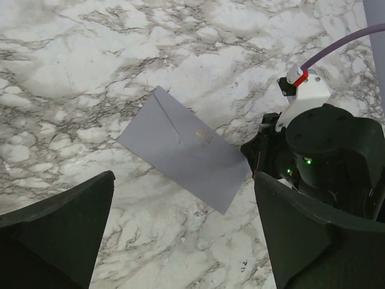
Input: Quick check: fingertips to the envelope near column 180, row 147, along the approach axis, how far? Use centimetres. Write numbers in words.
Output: seventeen centimetres
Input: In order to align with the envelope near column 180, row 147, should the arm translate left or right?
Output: left
